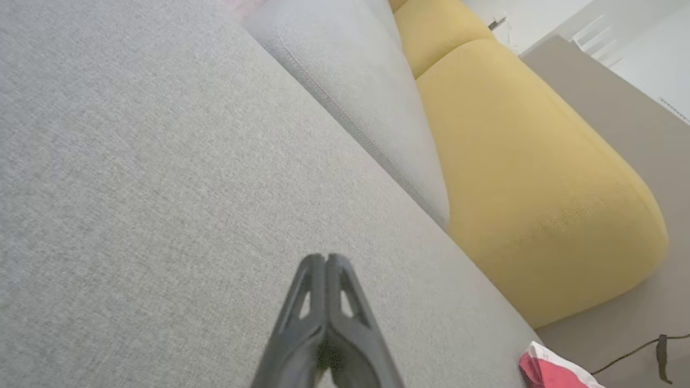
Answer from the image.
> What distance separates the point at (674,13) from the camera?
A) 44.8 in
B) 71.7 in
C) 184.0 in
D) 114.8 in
B
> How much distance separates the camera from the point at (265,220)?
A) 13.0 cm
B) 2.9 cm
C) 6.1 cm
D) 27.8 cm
D
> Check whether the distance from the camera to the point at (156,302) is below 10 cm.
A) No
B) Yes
A
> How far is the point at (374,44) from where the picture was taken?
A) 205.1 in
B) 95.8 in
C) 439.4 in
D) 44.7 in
D
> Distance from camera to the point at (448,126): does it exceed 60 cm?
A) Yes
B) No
A
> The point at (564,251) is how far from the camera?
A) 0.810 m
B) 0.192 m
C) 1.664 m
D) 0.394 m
A
